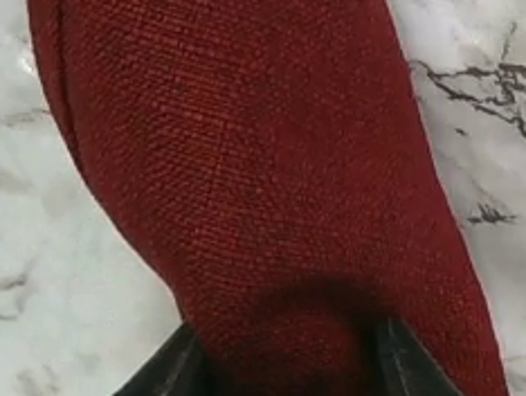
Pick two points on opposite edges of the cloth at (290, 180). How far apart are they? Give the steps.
Real span ≈ 5.0 cm
Edge pixels: (122, 233), (425, 139)
Span in the image = √((425 - 122)² + (233 - 139)²) = 317 px
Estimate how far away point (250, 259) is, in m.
0.12
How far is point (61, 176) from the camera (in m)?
0.17
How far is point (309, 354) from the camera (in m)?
0.13
